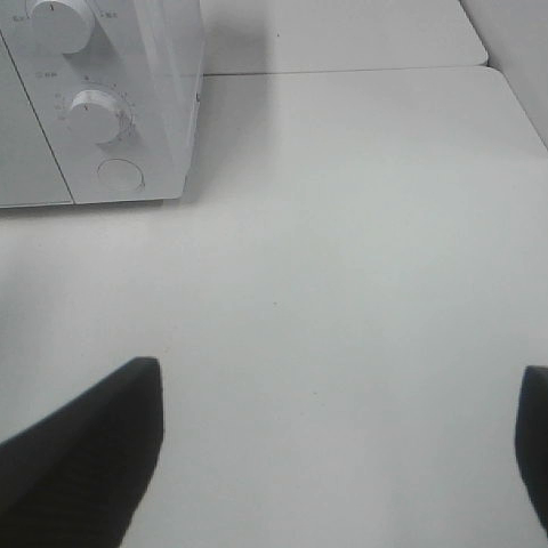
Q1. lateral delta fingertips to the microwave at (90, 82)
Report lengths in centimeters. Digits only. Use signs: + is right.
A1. -18.0

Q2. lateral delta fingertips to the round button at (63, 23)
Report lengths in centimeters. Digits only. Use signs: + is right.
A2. -17.7

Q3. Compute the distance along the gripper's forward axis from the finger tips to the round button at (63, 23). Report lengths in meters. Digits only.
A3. 0.304

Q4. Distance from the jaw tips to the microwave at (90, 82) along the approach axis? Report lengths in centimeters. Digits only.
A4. 33.9

